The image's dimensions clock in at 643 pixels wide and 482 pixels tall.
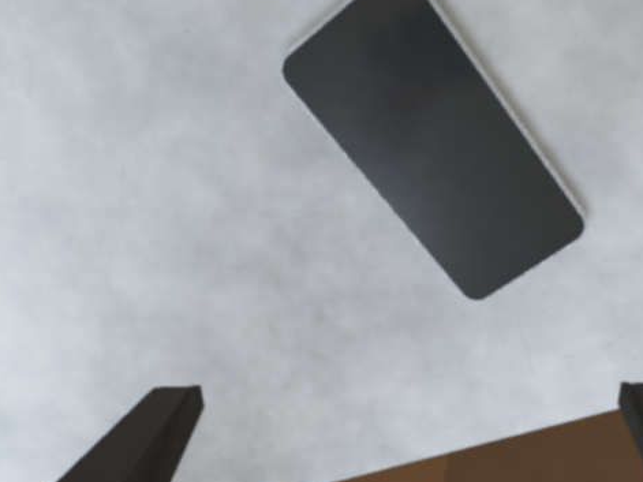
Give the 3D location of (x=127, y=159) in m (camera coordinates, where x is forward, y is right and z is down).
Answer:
(0.327, -0.091, -0.039)

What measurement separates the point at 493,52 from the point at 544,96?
3.1cm

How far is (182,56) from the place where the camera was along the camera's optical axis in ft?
0.992

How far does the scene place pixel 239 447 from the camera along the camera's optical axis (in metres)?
0.393

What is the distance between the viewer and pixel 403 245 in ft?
1.056

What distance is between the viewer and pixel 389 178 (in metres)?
0.300

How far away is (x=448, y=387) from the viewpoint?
0.353m

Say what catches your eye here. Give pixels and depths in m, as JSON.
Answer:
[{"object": "phone", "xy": [432, 134], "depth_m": 0.289}]

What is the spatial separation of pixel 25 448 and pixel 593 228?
35.8 cm

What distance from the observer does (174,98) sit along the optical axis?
311 mm

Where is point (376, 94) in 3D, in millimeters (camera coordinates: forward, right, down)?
(286, 25, -65)

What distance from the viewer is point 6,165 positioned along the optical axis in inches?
13.35

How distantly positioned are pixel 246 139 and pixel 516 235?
0.450 ft

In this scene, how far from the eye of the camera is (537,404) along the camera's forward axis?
349 mm
